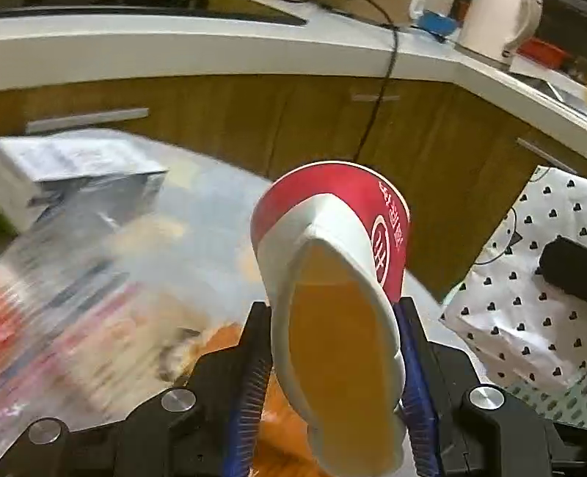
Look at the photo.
**Question:** How far does the camera sit from the surface at (456, 379), in mm?
**Answer:** around 85 millimeters

**Question:** What's the distance from my viewpoint to the surface at (436, 449), in mm?
**Answer:** around 69 millimeters

**Question:** Say the depth of the surface at (9, 15). In mm, please.
**Answer:** around 357 millimeters

**Question:** Looking at this photo, is the surface at (426, 246) or the surface at (135, 219) farther from where the picture was taken?
**Answer:** the surface at (426, 246)

**Question:** Find the difference in distance from the camera, the surface at (415, 271) versus the surface at (336, 465). In mm, please.
**Answer:** around 963 millimeters

